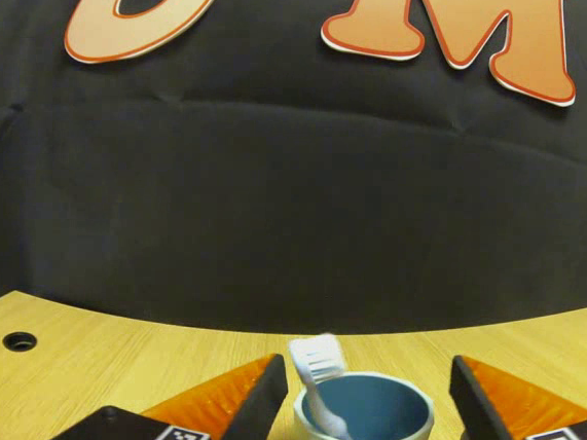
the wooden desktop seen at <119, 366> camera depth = 31cm.
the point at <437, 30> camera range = 31cm.
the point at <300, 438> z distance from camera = 15cm.
